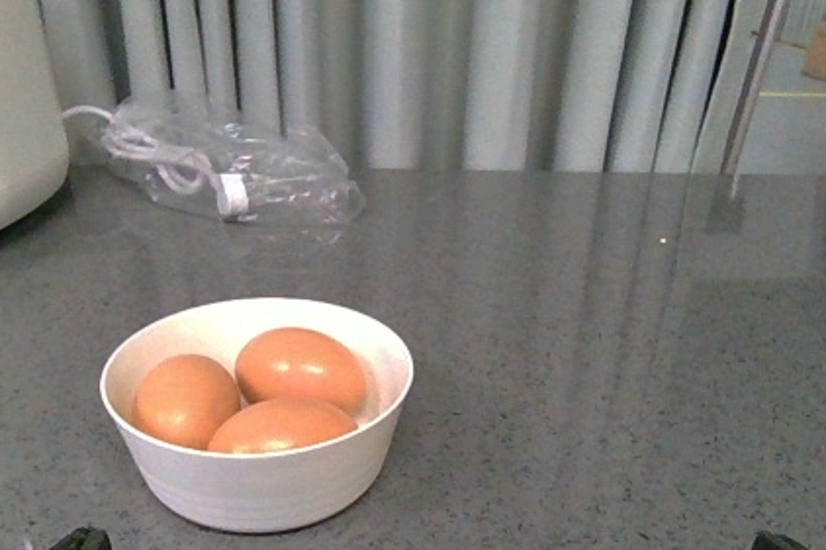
| longest side of the egg near (265, 427) (inches) | 2 |
| the egg near (265, 427) z distance from camera (inches) | 11 |
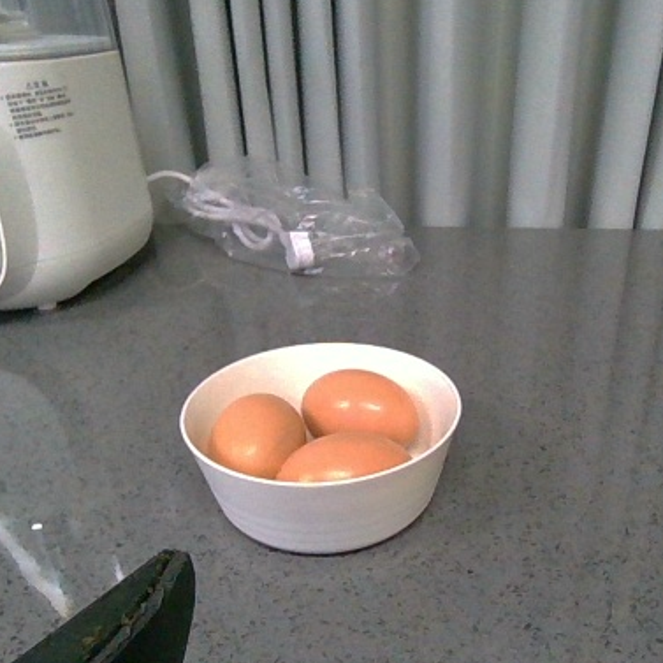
| the egg near (340, 456) z distance from camera (inches) | 11 |
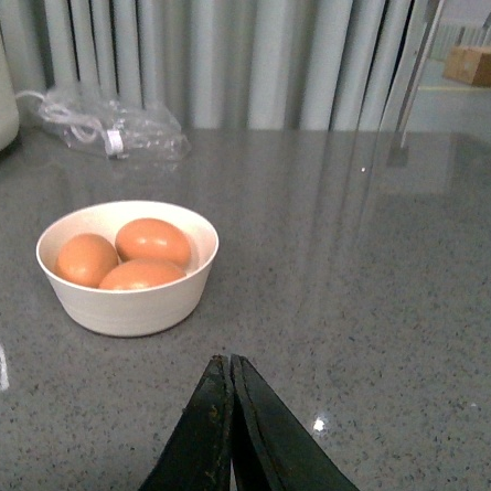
| the bowl near (143, 311) z distance from camera (inches) | 10 |
